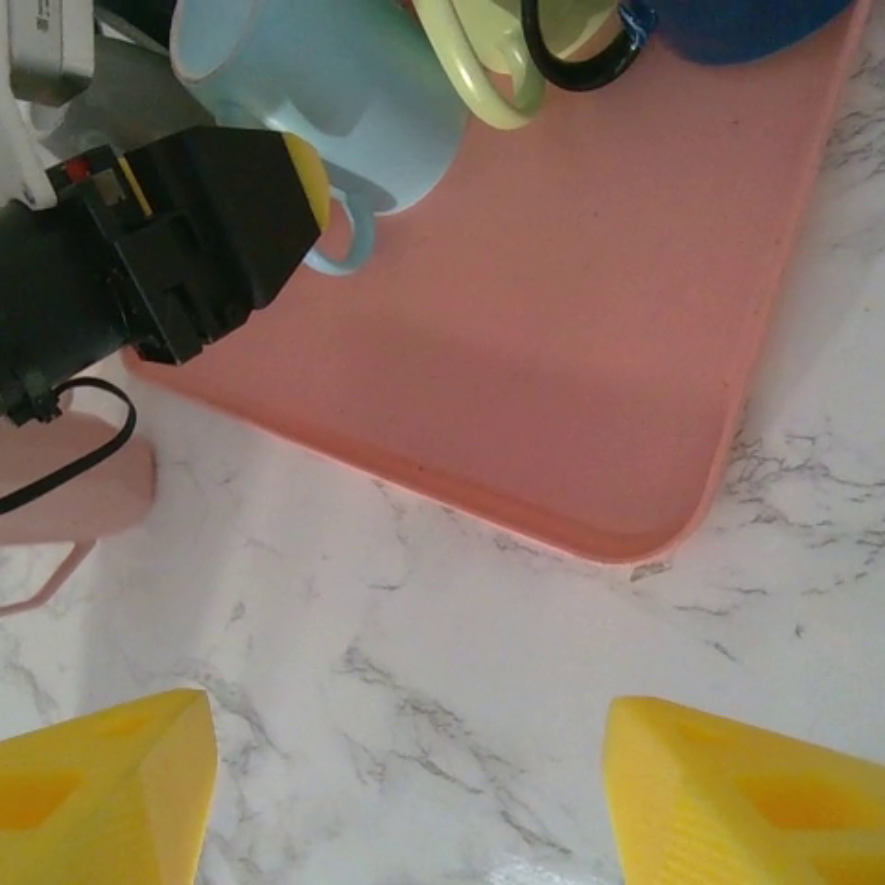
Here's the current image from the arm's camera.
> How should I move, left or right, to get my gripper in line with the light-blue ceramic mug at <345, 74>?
Left
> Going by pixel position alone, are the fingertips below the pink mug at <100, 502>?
Yes
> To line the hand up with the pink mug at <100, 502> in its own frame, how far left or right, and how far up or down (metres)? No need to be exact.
0.18 meters left / 0.13 meters down
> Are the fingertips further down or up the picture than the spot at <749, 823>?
Up
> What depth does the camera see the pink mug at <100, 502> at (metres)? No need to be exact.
~0.41 meters
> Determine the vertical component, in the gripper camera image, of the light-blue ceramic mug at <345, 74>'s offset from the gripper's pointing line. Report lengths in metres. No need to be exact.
0.09 meters up
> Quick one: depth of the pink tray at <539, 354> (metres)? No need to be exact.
~0.28 meters
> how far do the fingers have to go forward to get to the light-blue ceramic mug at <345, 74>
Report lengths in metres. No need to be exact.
~0.23 meters
